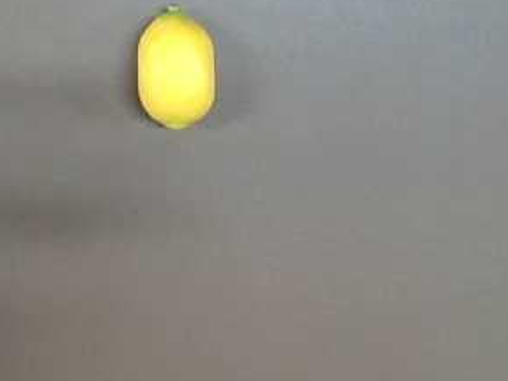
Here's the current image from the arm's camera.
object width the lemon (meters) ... 0.055
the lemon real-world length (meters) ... 0.091
